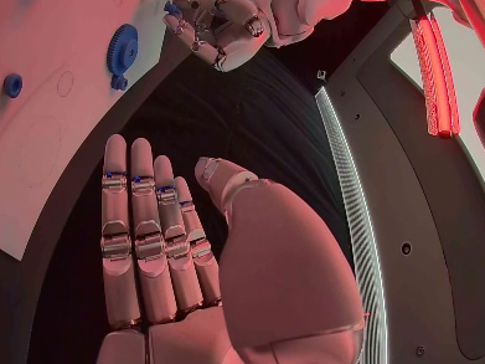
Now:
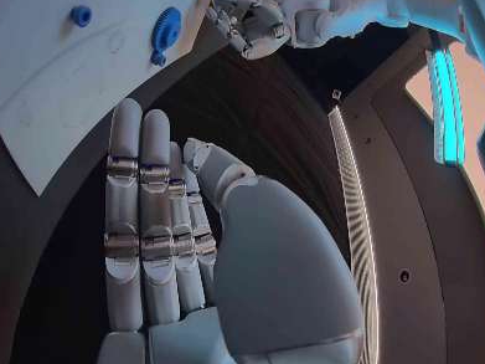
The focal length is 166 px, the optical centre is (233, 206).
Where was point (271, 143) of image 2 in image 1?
[258, 136]
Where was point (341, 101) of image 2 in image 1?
[327, 80]
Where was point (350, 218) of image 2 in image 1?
[346, 197]
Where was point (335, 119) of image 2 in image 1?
[322, 100]
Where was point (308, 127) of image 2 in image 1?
[295, 112]
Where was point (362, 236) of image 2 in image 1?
[360, 213]
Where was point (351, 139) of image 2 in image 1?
[340, 118]
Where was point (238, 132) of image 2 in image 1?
[224, 130]
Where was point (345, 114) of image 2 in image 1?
[332, 93]
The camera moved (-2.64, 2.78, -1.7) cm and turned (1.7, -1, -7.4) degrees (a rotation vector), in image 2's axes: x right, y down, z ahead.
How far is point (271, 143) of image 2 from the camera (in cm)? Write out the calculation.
In image 1: (258, 136)
Lens distortion: too large to triangulate
Depth by eye ≈ 119.5 cm
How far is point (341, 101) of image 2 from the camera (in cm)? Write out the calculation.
In image 1: (327, 80)
Lens distortion: too large to triangulate
Depth by eye ≈ 252.1 cm
